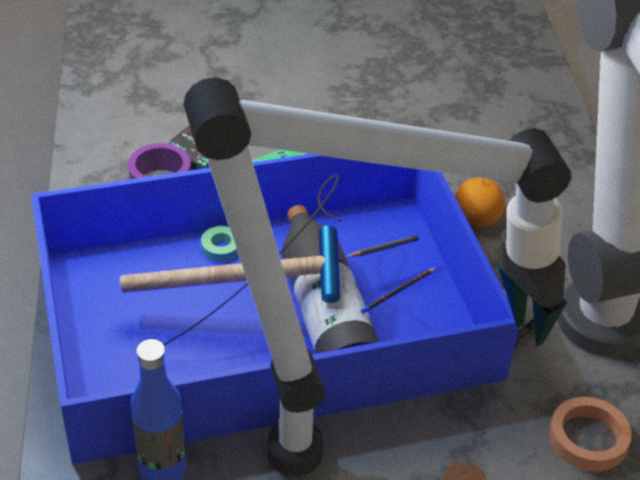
Determine whether pixel (19, 238) or pixel (79, 254) is closer to the camera. Answer in a sentence.
Between pixel (19, 238) and pixel (79, 254), the one that comes first in depth is pixel (79, 254).
Where along the depth axis is the pencil at pixel (385, 246), counting from the camera (m)? Answer in a sentence.
The pencil at pixel (385, 246) appears at a camera distance of 1.73 m.
Depth comparison between pixel (139, 129) and the hammer at pixel (235, 272): which is farther? Answer in a sentence.
Of pixel (139, 129) and the hammer at pixel (235, 272), the one farther from the camera is pixel (139, 129).
What distance is pixel (312, 398) from the camera at (m)? Tell me briefly.
The z-distance from the camera to pixel (312, 398) is 1.41 m.
Please verify whether the lens is less than 3 m from pixel (95, 432). Write 1 for yes and 0 for no.
1
What's the camera depth reading for pixel (173, 19) (m)? Answer in a sentence.
From the viewpoint of this photo, pixel (173, 19) is 2.26 m away.
